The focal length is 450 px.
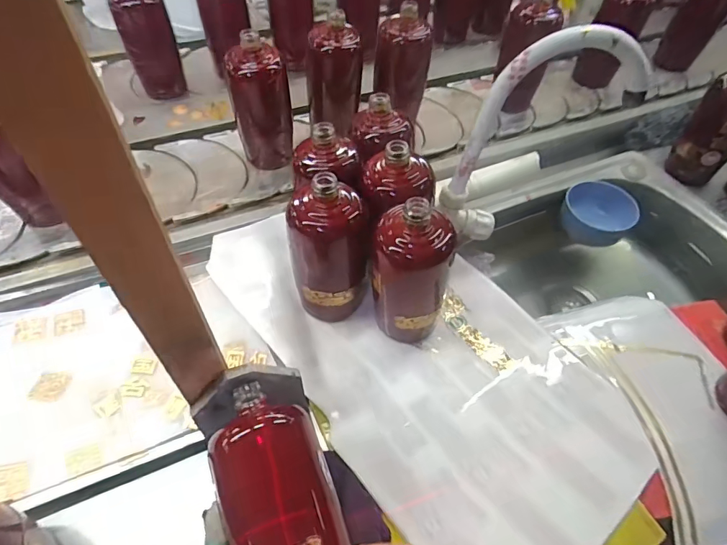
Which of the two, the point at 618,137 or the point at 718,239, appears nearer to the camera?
the point at 718,239

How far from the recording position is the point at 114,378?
496mm

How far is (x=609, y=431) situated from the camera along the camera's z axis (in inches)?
18.59

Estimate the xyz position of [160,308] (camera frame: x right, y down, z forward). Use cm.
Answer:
(-13.2, 2.3, 29.0)

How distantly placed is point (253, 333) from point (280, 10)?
0.609 m

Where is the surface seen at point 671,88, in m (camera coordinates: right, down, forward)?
(0.604, -0.360, 0.873)

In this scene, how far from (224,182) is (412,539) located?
53.0 cm

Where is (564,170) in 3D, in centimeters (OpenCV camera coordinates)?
(33.1, -16.8, 73.3)

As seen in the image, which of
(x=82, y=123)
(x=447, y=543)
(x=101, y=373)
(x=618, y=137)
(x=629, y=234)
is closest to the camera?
(x=82, y=123)

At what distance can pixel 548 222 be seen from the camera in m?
0.777

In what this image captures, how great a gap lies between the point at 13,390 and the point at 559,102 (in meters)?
0.917

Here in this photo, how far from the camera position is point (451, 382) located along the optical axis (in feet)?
1.634

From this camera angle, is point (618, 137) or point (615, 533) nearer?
point (615, 533)

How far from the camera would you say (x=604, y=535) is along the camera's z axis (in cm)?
40.6

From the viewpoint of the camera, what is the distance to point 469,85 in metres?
0.829

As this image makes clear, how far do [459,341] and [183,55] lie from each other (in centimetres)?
76.7

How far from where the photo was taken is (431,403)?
0.481 meters

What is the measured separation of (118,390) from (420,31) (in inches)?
24.21

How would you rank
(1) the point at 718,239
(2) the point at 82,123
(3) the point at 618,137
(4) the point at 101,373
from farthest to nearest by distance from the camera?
(3) the point at 618,137
(1) the point at 718,239
(4) the point at 101,373
(2) the point at 82,123

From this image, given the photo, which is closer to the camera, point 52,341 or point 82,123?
point 82,123

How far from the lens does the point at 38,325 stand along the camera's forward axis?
526mm

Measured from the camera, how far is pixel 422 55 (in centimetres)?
66.7

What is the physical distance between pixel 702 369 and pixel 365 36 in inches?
30.01
